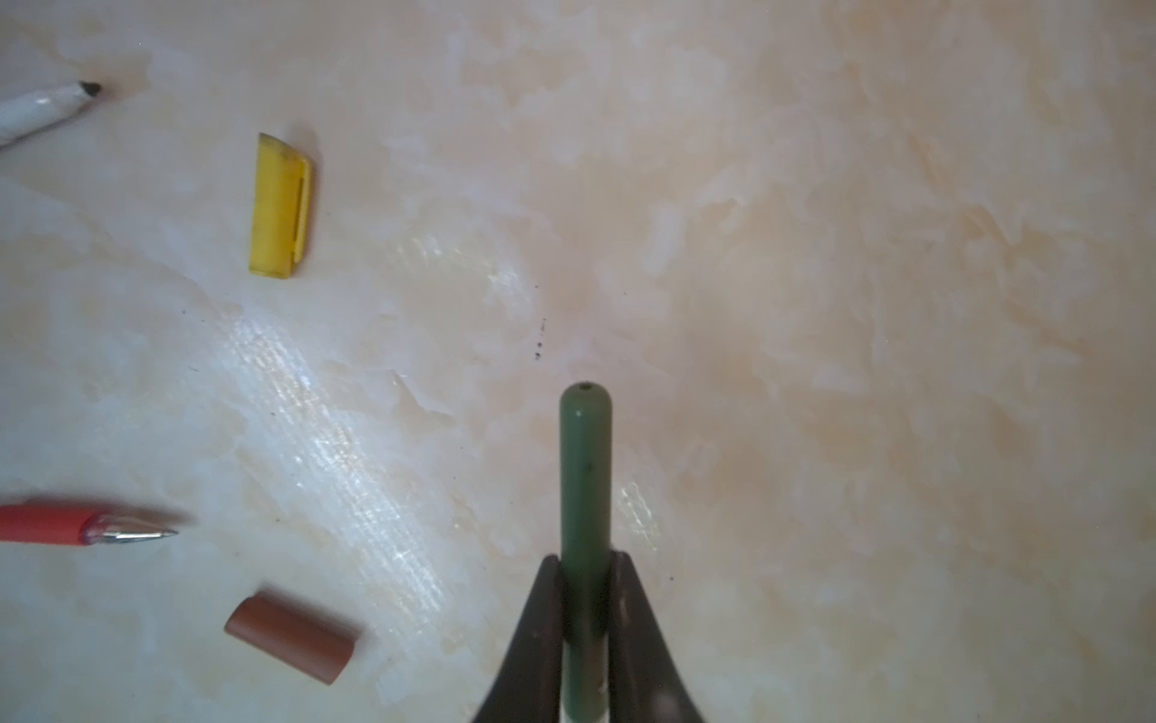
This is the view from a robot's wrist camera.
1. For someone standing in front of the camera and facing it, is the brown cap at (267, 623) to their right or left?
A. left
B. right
B. right
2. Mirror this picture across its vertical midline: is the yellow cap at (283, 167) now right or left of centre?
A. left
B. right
B. right
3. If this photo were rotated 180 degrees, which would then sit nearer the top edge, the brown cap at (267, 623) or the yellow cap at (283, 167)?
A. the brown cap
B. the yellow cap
A. the brown cap
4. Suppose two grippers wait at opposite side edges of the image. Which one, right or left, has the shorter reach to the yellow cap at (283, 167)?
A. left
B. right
A. left
